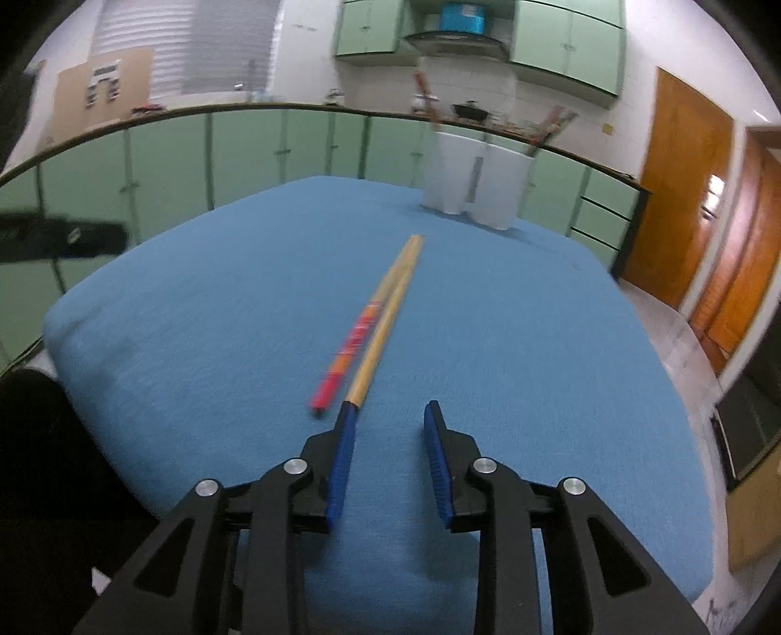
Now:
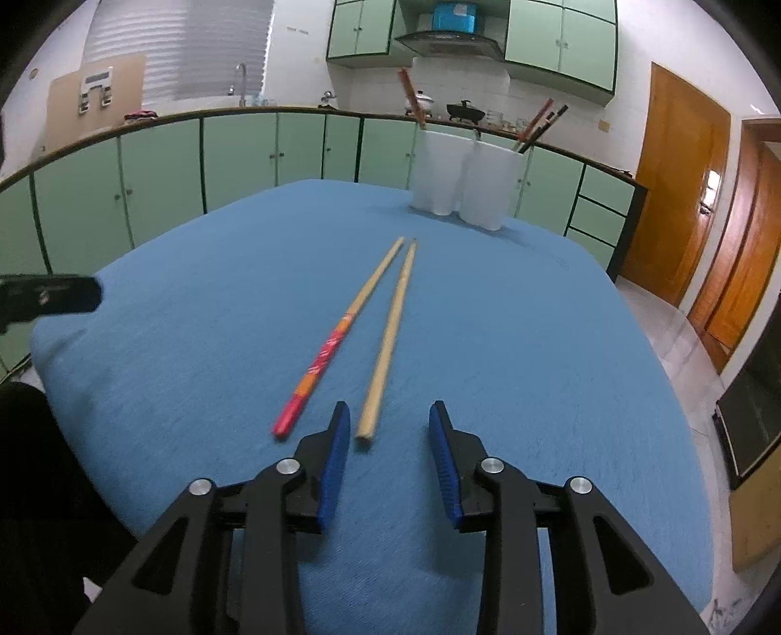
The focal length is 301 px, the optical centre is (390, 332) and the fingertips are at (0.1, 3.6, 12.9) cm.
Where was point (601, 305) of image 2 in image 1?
[604, 306]
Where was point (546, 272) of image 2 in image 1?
[555, 271]
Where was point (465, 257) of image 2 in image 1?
[477, 255]
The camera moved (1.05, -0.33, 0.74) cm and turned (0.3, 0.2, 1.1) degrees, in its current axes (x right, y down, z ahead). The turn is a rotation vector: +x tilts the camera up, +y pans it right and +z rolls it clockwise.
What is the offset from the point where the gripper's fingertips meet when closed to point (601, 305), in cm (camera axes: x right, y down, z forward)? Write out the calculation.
Same point in image 1: (604, 306)
Lens distortion: too large to triangulate
Estimated depth ≈ 26.2 cm
Right of the camera ≈ 22.5 cm
Down from the camera ≈ -2.9 cm
From the fingertips = (right, down, depth) − fingertips = (22.5, -2.9, 26.2) − (0.1, 3.6, 12.9) = (22.4, -6.5, 13.3) cm
Would closing now pinch that exact spot? no
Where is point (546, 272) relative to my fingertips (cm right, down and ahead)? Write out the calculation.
Same point in image 1: (555, 271)
Lens distortion: too large to triangulate
Estimated depth ≈ 29.9 cm
Right of the camera ≈ 17.5 cm
Down from the camera ≈ -6.7 cm
From the fingertips = (right, down, depth) − fingertips = (17.5, -6.7, 29.9) − (0.1, 3.6, 12.9) = (17.4, -10.3, 17.0) cm
Would closing now pinch that exact spot? no
